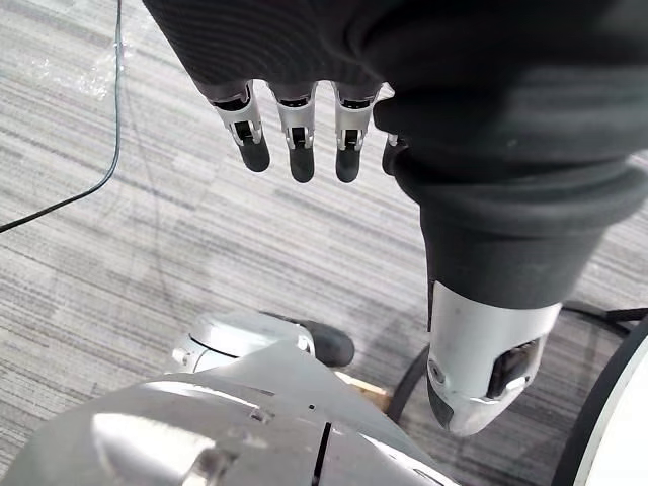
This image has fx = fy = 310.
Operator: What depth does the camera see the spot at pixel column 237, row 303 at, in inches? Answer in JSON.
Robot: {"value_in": 21.5}
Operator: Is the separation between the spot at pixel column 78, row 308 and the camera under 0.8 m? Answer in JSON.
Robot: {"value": true}
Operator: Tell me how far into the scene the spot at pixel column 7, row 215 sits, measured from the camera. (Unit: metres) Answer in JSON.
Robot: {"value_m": 0.554}
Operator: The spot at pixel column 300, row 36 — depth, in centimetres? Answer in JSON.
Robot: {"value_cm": 7.3}
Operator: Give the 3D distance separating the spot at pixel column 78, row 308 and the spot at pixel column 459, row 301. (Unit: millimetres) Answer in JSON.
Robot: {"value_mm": 672}
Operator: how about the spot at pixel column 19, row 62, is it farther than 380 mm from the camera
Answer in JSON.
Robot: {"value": true}
